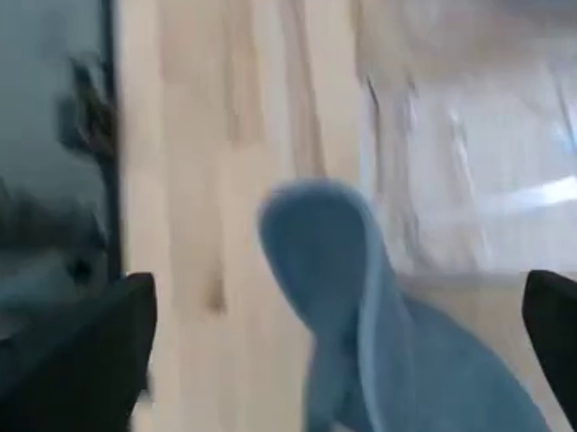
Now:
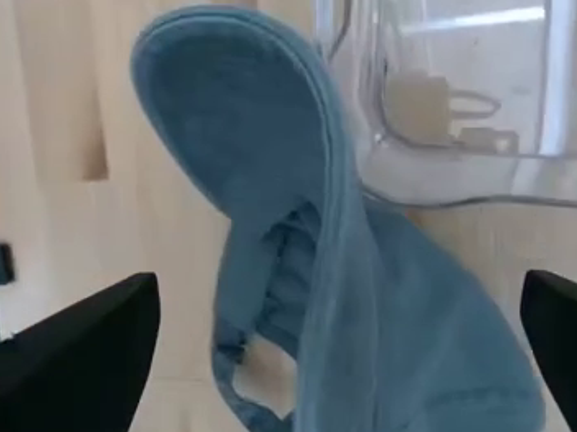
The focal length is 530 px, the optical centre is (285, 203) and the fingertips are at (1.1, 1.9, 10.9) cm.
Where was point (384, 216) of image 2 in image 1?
[420, 306]
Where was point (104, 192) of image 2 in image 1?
[222, 320]
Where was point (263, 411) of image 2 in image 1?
out of view
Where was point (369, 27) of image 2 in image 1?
[396, 190]
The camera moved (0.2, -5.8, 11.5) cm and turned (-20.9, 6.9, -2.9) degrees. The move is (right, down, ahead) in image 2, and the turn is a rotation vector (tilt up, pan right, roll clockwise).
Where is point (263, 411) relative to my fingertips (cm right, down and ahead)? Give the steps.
In image 1: out of view, so can't triangulate
Depth by eye ≈ 30.4 cm
Right of the camera = (x - centre x) · depth / focal length = (263 - 285) · 30.4 / 530 = -1.3 cm
Down from the camera = (y - centre y) · depth / focal length = (411 - 203) · 30.4 / 530 = 11.9 cm
From the fingertips = (right, down, depth) - fingertips = (-1.3, 11.9, 30.4) - (1.1, 1.9, 10.9) = (-2.4, 10.0, 19.5) cm
Would closing now pinch that exact spot? no
